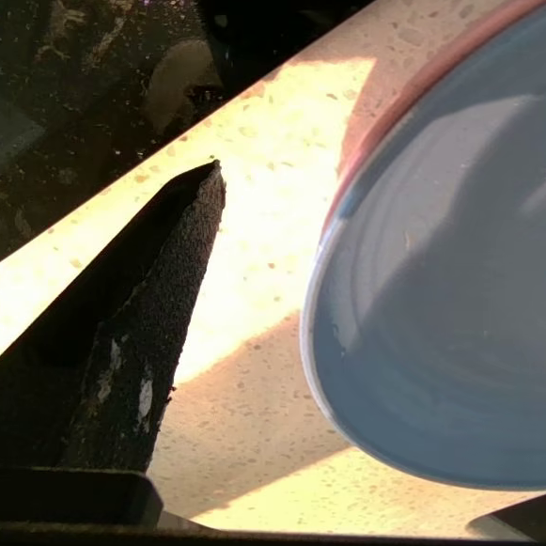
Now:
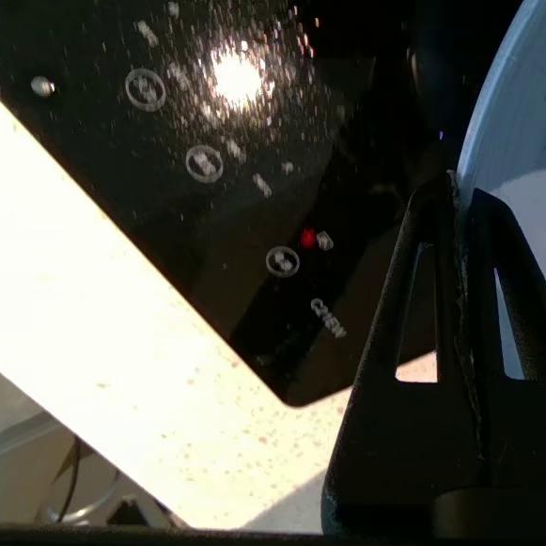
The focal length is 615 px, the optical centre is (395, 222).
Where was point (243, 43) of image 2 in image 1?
out of view
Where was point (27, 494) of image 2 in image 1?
hidden
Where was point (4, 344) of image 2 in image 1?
out of view
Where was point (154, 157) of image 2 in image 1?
out of view
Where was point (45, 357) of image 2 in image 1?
out of view
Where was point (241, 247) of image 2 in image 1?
out of view
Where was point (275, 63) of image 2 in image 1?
out of view
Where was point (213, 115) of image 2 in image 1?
out of view
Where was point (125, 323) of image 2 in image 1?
out of view
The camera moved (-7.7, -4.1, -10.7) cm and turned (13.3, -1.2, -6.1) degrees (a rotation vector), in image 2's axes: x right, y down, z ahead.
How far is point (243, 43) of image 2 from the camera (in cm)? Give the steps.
Match in image 1: out of view, so can't triangulate
Depth by eye ≈ 19.0 cm
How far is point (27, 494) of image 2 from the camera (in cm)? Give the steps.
Match in image 1: hidden, so can't triangulate
Depth by eye ≈ 140.5 cm
